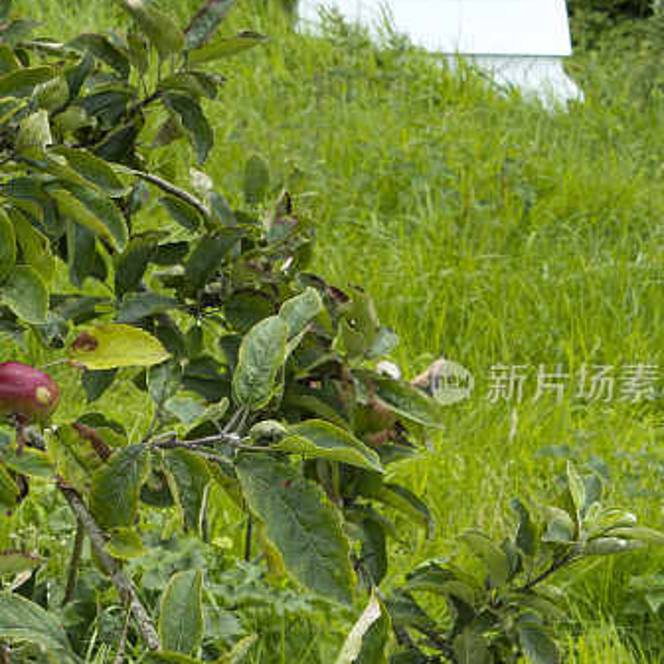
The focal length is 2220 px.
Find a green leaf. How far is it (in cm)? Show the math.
Position in the image: (301, 528)
Endpoints: (251, 463), (350, 603)
Size in the image = √((350 - 251)² + (603 - 463)²) = 171 px
Real size ≈ 13.4 cm
Distance from the camera = focal length · real size / size in the image = 2220 · 13.4 / 171 = 174.0 cm
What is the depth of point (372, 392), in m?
2.063
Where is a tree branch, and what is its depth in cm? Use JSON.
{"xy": [133, 601], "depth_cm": 178.9}
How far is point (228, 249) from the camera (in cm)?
218.0
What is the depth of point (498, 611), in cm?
230.1
